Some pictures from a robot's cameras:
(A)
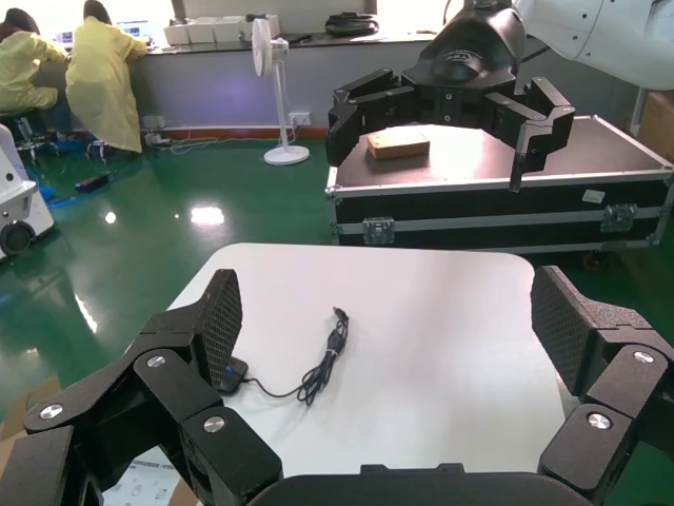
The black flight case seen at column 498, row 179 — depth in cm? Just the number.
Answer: 164
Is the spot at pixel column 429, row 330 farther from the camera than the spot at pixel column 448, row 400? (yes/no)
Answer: Yes.
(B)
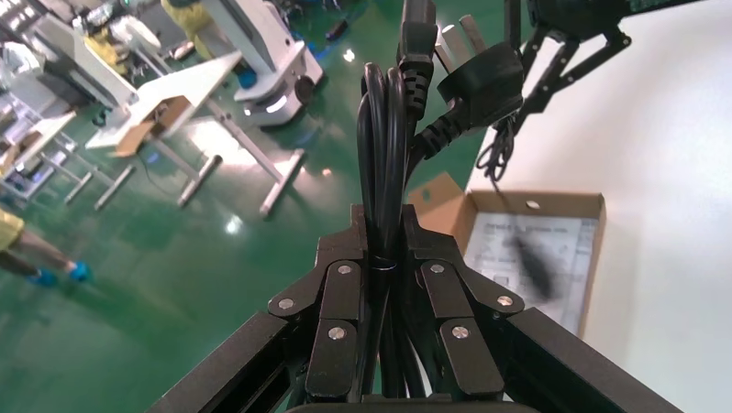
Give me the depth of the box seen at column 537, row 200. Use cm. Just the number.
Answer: 57
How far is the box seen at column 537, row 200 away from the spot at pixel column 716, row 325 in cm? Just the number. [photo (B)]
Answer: 24
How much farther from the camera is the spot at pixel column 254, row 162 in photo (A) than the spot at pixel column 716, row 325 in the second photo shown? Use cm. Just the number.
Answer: 291
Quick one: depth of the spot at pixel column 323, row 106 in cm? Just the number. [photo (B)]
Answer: 255
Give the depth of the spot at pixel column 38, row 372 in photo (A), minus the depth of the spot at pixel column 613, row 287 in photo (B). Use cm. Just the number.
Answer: 119
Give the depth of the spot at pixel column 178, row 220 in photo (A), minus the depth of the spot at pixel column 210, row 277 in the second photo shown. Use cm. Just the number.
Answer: 61
